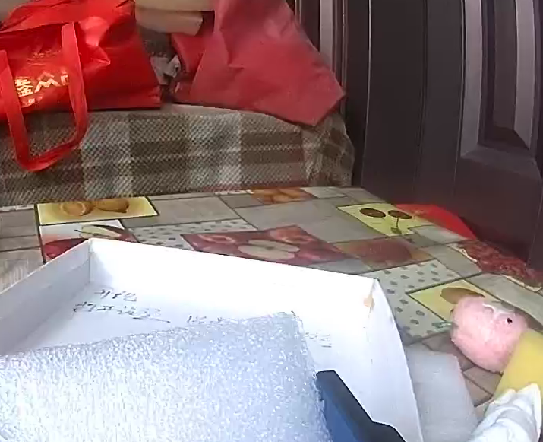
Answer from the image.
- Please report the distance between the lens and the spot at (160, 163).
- 0.779 m
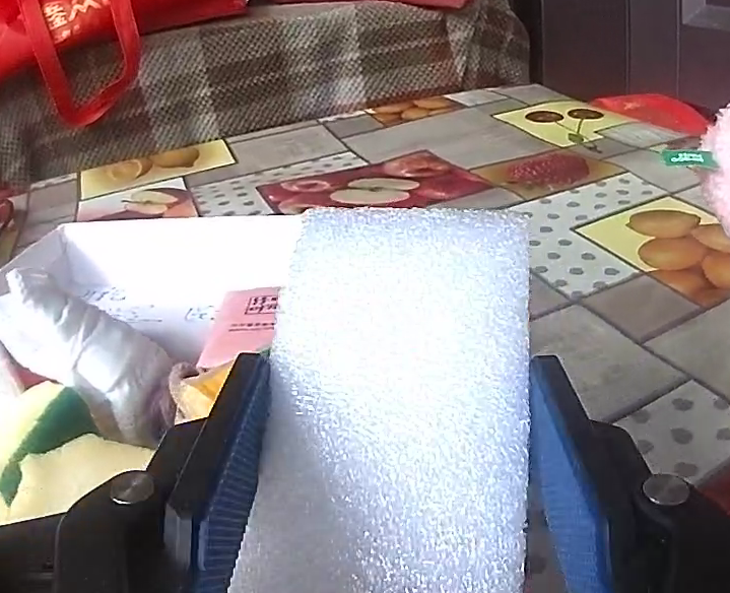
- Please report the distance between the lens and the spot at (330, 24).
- 0.731 m
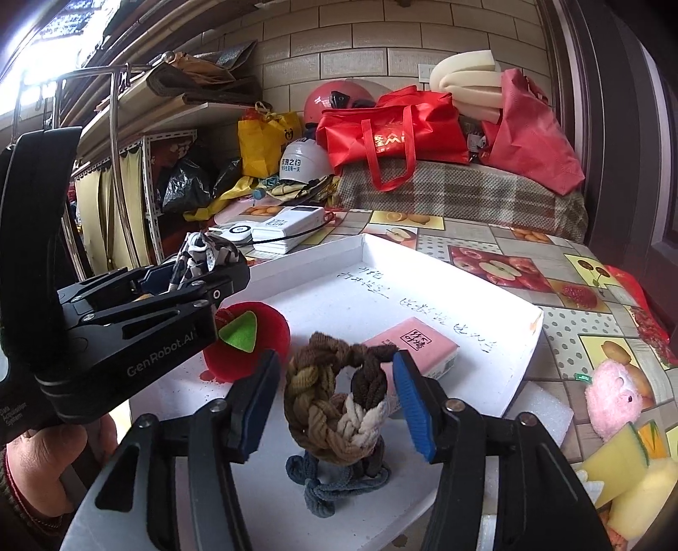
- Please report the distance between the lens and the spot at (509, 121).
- 0.449 m
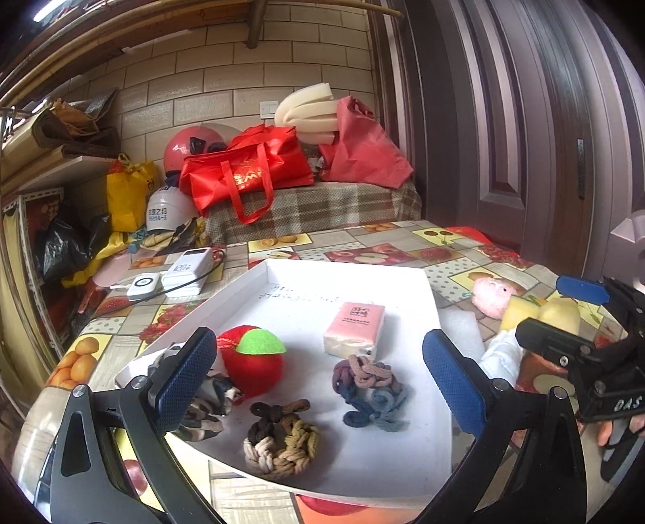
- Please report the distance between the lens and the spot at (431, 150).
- 0.788 m
